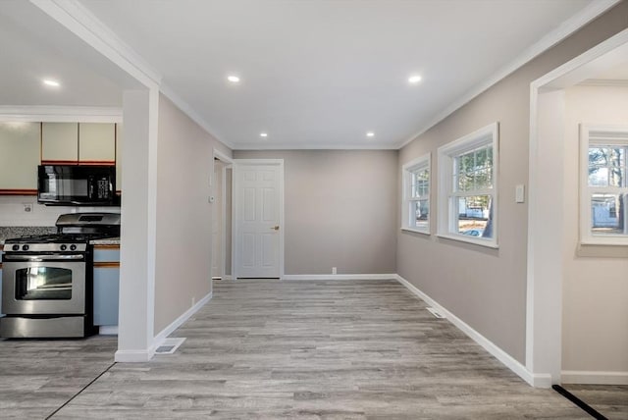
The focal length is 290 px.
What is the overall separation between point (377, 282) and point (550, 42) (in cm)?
416

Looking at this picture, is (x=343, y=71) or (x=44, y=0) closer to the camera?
(x=44, y=0)

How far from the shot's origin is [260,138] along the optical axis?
4.93 meters

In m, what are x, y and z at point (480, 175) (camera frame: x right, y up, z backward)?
(1.79, 0.37, -3.10)

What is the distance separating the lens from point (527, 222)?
2229 millimetres

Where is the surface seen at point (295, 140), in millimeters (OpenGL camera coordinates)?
(-323, 1232, -5125)

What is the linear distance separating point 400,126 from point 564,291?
2.80m

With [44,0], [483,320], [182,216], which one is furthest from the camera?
[182,216]

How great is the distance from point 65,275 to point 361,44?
3.48 meters

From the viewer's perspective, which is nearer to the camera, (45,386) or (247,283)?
(45,386)

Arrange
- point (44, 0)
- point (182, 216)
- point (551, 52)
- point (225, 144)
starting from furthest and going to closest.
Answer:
1. point (225, 144)
2. point (182, 216)
3. point (551, 52)
4. point (44, 0)

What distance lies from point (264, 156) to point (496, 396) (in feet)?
15.5

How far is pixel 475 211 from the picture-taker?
3.18 meters

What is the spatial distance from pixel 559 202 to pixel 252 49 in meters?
2.56

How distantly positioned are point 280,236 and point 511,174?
3916 mm

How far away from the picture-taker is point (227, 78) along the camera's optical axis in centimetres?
266

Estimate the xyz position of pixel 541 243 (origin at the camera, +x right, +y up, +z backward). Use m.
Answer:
(1.68, -0.25, -2.13)

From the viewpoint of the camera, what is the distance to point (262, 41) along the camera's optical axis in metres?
2.08

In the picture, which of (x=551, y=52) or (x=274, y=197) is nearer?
(x=551, y=52)

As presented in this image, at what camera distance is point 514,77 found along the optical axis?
7.84 feet

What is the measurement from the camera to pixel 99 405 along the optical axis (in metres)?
1.92

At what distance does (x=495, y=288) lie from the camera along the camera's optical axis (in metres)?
2.61

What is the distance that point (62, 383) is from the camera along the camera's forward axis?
7.14ft
